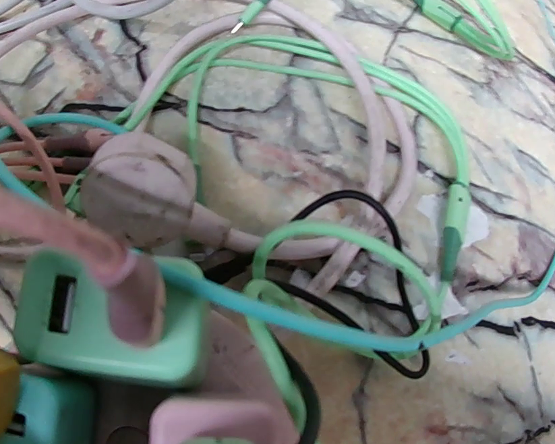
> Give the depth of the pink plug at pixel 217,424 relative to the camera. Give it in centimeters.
~7.5 cm
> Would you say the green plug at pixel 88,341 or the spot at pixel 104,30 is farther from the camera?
the spot at pixel 104,30
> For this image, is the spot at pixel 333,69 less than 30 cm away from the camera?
yes
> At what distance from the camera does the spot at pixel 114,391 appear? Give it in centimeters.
~9.4 cm
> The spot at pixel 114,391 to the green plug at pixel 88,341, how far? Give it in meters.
~0.020 m
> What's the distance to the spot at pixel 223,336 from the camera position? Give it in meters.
~0.099 m
